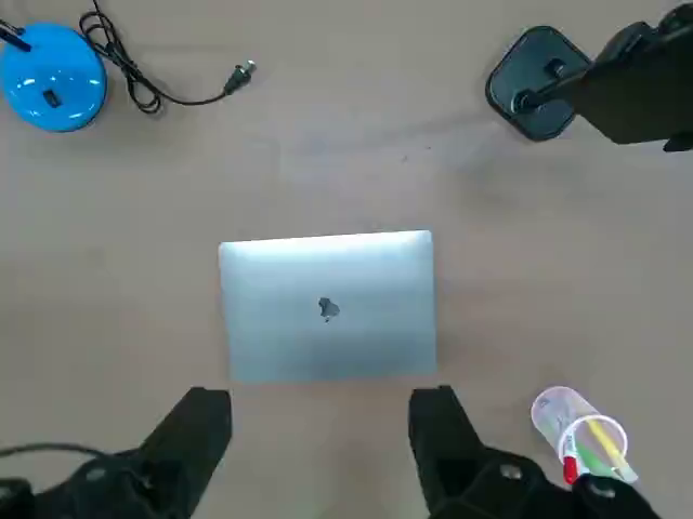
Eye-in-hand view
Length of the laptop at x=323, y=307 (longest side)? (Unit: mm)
306

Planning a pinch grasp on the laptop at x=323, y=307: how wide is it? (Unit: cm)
21.1

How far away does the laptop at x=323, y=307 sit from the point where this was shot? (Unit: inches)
23.9

